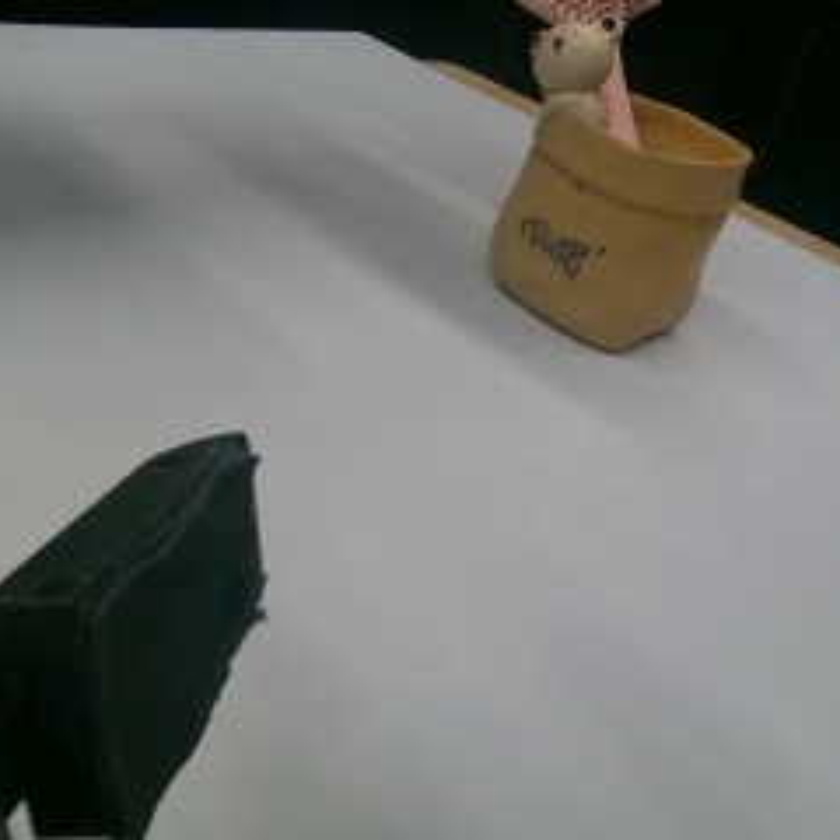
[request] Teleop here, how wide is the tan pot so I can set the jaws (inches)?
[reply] 3.0 inches
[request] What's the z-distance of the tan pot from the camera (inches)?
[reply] 10.4 inches
